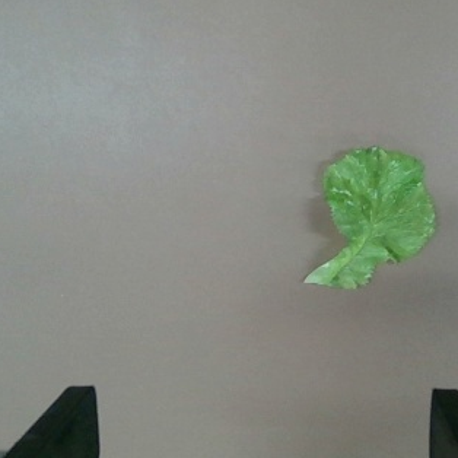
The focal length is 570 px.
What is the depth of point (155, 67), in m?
0.58
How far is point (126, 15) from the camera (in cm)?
56.9
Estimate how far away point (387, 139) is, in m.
0.60
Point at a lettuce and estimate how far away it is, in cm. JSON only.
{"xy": [377, 213], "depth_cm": 59.2}
